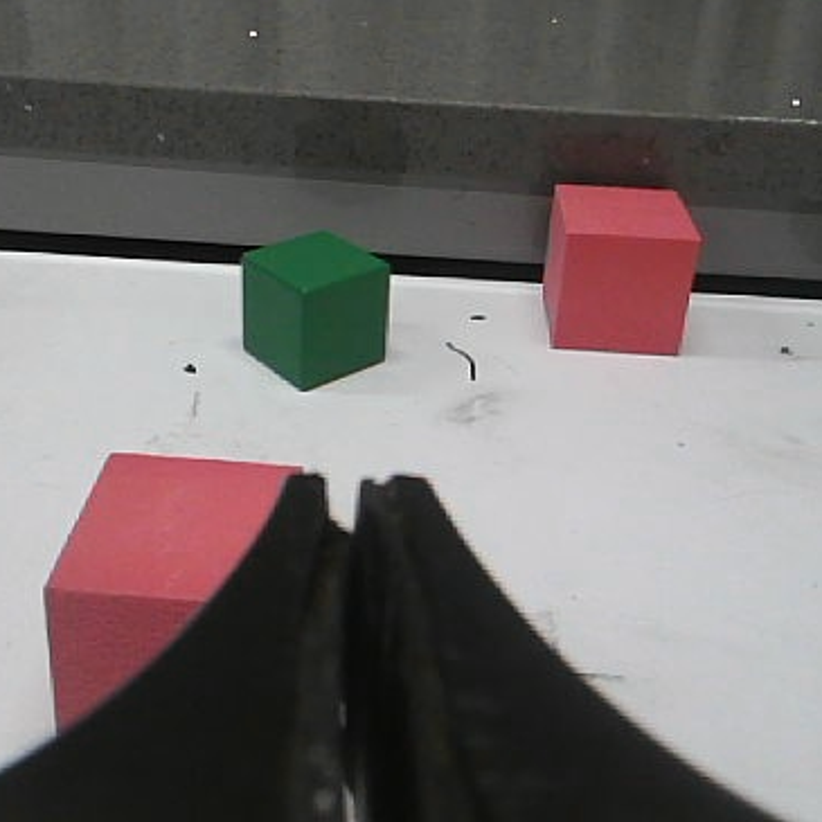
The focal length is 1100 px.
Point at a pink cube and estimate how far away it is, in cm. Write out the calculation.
Position in the image: (152, 557)
Edges: (54, 700), (206, 461)
Apparent size = √((206 - 54)² + (700 - 461)²) = 283 px
Real size ≈ 7.5 cm
Distance from the camera = focal length × real size / apparent size = 1100 × 7.5 / 283 = 29.2 cm
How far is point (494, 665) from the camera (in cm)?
8.2
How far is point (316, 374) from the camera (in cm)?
47.4
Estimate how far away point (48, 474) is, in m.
0.416
